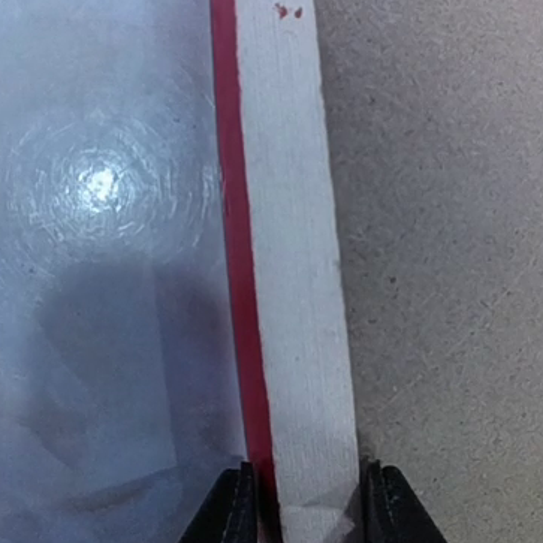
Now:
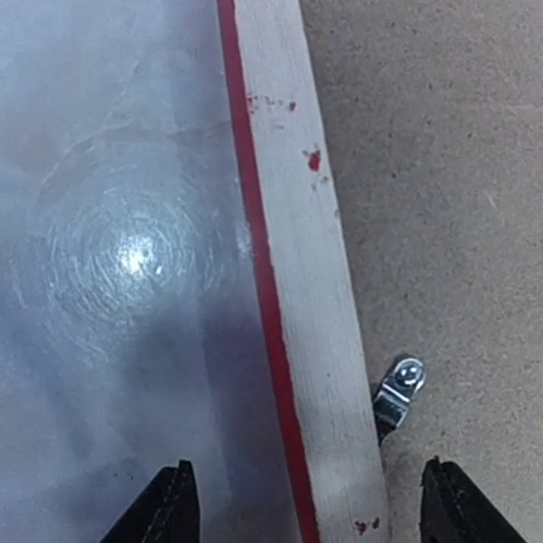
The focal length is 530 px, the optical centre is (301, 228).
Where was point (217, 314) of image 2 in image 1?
moved
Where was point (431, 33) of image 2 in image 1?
out of view
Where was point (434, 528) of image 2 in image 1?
on the gripper
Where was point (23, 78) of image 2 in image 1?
out of view
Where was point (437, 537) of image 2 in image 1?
on the gripper
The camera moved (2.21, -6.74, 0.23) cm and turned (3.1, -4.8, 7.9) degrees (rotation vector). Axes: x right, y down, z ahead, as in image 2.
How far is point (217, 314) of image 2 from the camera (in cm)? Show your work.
Match in image 1: it moved, so can't triangulate
Depth by eye ≈ 11.5 cm
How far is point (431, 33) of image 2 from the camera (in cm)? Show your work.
Match in image 1: out of view, so can't triangulate
Depth by eye ≈ 13.8 cm
